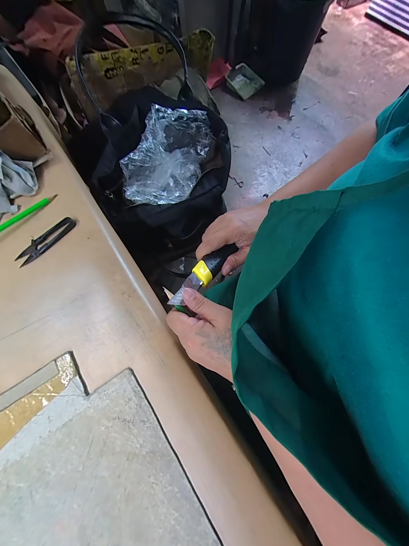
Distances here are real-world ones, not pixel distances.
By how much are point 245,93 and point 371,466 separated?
217.8cm

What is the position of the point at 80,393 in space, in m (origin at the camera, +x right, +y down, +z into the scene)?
(-0.147, 0.142, 0.238)

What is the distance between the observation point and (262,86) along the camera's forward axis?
1631mm

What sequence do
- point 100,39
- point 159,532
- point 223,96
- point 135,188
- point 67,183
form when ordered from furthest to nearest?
1. point 223,96
2. point 100,39
3. point 135,188
4. point 67,183
5. point 159,532

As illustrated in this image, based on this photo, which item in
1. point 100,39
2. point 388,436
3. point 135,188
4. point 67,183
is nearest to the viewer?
point 388,436

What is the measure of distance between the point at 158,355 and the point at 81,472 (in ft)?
0.46

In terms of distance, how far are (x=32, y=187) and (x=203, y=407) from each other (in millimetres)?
408

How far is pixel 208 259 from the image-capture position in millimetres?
254

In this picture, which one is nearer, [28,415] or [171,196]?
[28,415]

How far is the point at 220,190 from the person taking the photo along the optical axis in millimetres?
438

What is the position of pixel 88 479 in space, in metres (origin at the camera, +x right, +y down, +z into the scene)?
(-0.124, 0.220, 0.215)

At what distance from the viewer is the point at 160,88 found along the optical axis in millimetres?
477

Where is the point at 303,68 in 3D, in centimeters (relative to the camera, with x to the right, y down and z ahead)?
(79.9, -165.8, 163.4)

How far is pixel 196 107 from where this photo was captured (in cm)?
43.9

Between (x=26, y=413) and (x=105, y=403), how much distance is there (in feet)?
0.30

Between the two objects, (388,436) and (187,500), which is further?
(187,500)

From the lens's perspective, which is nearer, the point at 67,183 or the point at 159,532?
the point at 159,532

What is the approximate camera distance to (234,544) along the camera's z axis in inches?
7.77

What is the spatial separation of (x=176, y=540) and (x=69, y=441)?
5.75 inches

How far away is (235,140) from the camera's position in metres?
1.46

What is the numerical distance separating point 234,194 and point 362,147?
1.13 metres

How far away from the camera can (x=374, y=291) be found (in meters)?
0.11

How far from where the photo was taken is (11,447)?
224 mm
